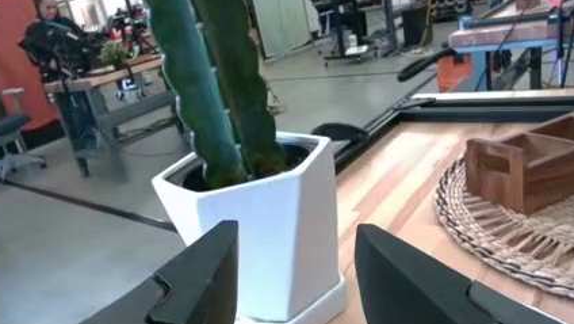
the depth at pixel [412, 175]? Round it.
Answer: roughly 2 ft
the depth at pixel [496, 18]? Round it.
Answer: roughly 6 ft
the depth at pixel [374, 16]? Round it.
Answer: roughly 18 ft
the depth at pixel [283, 91]? Round it.
Answer: roughly 16 ft
the depth at pixel [286, 115]? Round it.
Answer: roughly 13 ft
the depth at pixel [358, 77]? Round it.
Answer: roughly 16 ft
Find the distance between pixel [412, 175] and pixel [279, 79]. Round it.
Answer: roughly 15 ft
